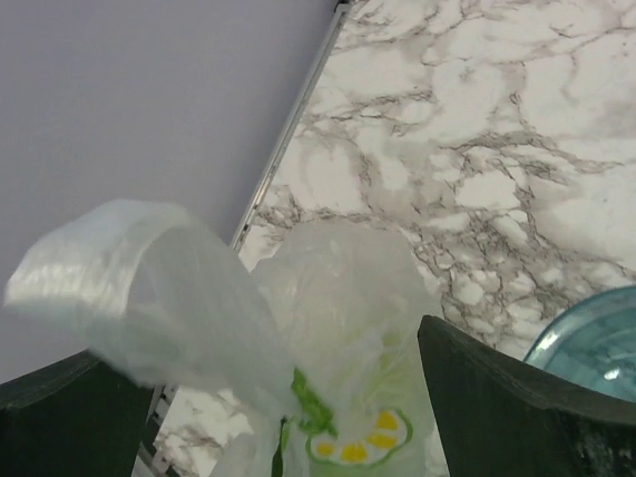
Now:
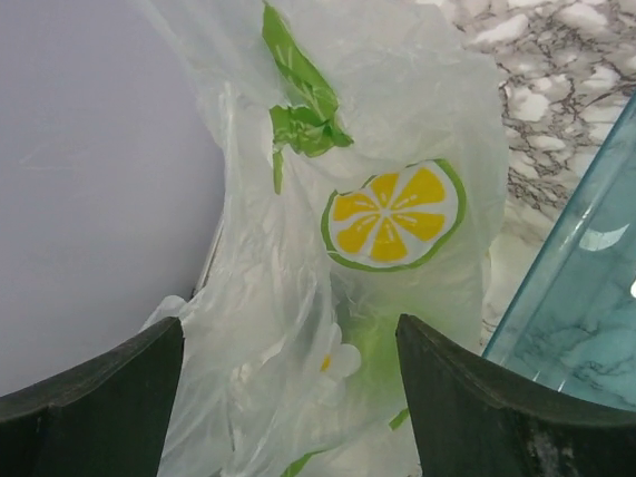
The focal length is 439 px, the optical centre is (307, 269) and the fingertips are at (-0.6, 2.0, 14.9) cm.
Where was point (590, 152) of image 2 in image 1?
[513, 343]
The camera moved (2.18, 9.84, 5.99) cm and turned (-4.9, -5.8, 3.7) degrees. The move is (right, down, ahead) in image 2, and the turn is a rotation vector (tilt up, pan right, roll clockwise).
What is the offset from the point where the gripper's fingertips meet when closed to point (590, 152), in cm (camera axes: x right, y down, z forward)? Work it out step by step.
In image 1: (513, 343)
Lens distortion: small
Without the rotation = (513, 343) rotated by (4.9, 5.8, -3.7) degrees = (571, 292)
Shift in y = 292 - 152 = 140 px
Pixels from centre = 292 - 269 = 23 px
Depth = (focal length * move down - pixels from centre * move ahead) / shift = (439 * 9.84 - 23 * 5.99) / 140 = (4319.76 - 137.77) / 140 = 4181.99 / 140 = 29.9 cm
Right of the camera: about 19.6 cm
Down from the camera: about -8.1 cm
Offset = (right, down, depth) - fingertips = (19.6, -8.1, 29.9) - (-0.6, 2.0, 14.9) = (20.2, -10.1, 15.0) cm
Is that point where the fingertips would close? no
